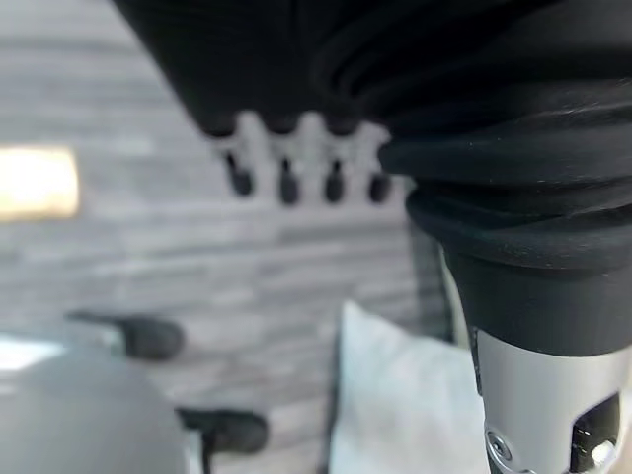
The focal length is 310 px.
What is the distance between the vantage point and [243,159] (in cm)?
12.8

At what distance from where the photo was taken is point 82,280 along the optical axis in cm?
48.0

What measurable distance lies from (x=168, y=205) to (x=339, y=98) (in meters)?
0.52

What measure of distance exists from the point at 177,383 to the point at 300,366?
0.20 m

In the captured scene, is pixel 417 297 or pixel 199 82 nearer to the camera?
pixel 199 82

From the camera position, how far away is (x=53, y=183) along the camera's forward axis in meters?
0.47

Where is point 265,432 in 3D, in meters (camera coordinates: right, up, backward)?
(-0.098, -0.302, -0.528)

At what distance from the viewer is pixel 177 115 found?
21.29 inches

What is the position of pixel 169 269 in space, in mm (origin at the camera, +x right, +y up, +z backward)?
(-257, -24, -518)

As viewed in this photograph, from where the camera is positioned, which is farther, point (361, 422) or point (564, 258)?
point (361, 422)

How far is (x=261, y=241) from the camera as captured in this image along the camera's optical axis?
56.8 cm

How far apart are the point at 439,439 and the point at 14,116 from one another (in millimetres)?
795

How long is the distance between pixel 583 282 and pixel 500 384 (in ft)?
0.12

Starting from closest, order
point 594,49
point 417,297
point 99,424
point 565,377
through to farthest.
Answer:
1. point 594,49
2. point 565,377
3. point 99,424
4. point 417,297

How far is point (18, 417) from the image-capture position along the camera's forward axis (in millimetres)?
192

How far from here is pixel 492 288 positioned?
73mm

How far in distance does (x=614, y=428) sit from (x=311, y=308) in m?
0.52

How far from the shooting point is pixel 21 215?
462 millimetres

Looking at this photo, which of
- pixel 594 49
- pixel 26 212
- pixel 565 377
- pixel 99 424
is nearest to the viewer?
pixel 594 49

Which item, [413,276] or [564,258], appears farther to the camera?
[413,276]

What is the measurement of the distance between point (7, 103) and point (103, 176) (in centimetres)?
17.5

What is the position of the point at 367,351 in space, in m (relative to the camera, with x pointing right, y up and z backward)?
(0.080, -0.172, -0.551)

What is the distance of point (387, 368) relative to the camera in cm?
51.8
